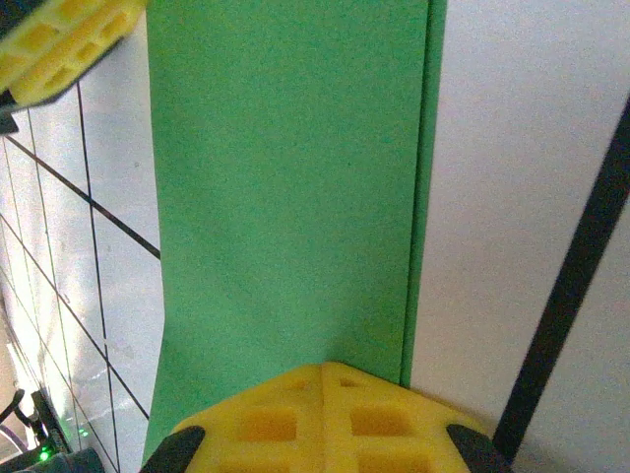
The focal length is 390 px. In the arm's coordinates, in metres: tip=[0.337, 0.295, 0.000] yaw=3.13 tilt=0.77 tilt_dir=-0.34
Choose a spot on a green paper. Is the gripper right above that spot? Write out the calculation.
Green paper: at (286, 197)
Spot straight below the gripper: (323, 384)
Error right in the picture ≈ -0.009 m
Error up in the picture ≈ 0.045 m
Picture right, in the arm's axes = (cos(yaw), sin(yaw)) = (cos(3.13), sin(3.13)) = (-1.000, 0.012)
Picture up, in the arm's axes = (-sin(yaw), cos(yaw)) = (-0.012, -1.000)
Move = error right × picture right + error up × picture up = -0.009 × (-1.000, 0.012) + 0.045 × (-0.012, -1.000) = (0.008, -0.045) m
New position = tip + move = (0.337, 0.295) + (0.008, -0.045) = (0.345, 0.250) m
Distance to move = √(0.008² + (-0.045)²) = 0.046 m
Lined up (within 0.02 m)? 0.046 ≥ 0.02, so no
